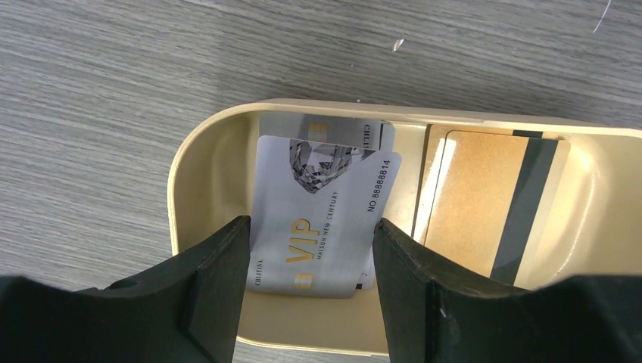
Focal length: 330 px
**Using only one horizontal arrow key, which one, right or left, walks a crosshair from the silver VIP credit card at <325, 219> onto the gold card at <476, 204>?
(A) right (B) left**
A

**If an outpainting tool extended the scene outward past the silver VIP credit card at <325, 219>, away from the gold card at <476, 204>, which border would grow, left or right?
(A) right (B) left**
B

